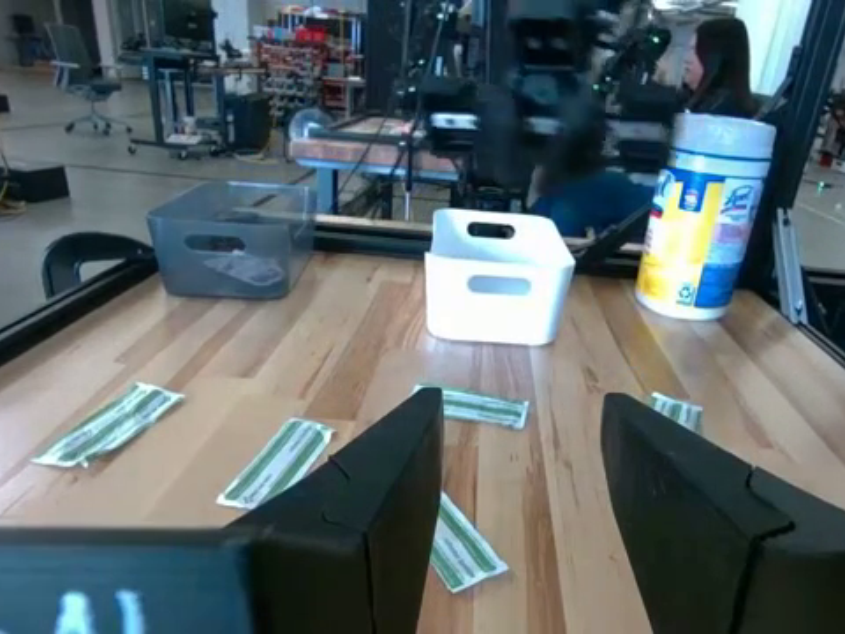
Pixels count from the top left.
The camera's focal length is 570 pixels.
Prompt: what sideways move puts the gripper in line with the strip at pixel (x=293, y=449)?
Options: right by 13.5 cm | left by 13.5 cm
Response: left by 13.5 cm

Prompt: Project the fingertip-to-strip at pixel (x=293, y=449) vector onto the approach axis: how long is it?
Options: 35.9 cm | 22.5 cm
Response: 22.5 cm

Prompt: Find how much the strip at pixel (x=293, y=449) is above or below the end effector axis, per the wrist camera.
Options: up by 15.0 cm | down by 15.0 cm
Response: down by 15.0 cm

